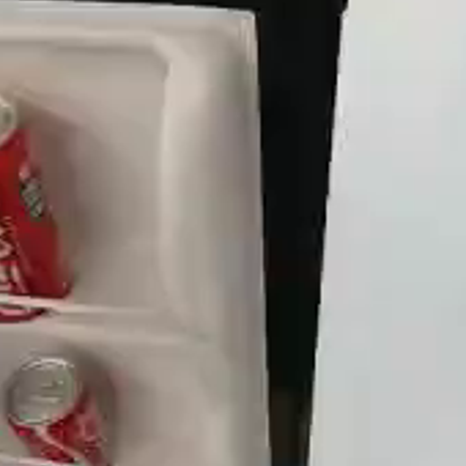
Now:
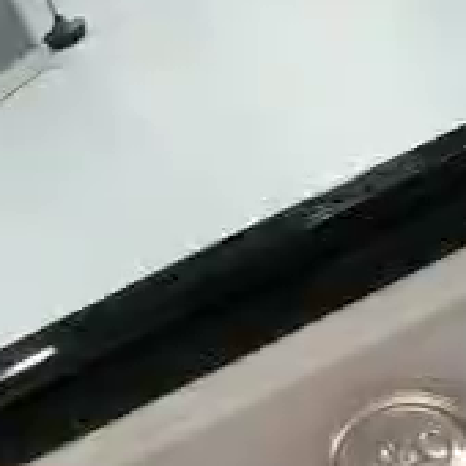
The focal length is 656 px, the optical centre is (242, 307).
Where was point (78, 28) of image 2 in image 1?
out of view
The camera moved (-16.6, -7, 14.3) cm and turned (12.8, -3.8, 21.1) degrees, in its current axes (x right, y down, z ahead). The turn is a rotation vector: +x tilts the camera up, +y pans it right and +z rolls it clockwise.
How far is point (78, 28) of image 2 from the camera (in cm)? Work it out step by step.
In image 1: out of view, so can't triangulate
Estimated depth ≈ 422.7 cm
